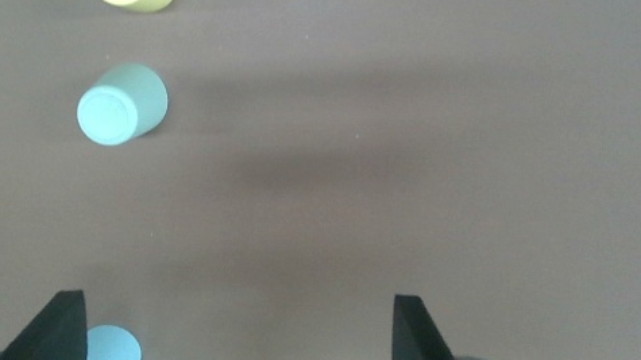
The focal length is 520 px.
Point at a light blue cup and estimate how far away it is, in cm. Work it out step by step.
Pixel: (123, 107)
Endpoints: (101, 75), (140, 133)
Apparent span = √((140 - 101)² + (133 - 75)²) = 70 px
Physical span ≈ 6.8 cm
Depth = focal length × physical span / apparent span = 520 × 6.8 / 70 = 50.5 cm
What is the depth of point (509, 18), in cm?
52.3
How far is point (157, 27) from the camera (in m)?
0.535
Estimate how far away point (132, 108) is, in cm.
47.2
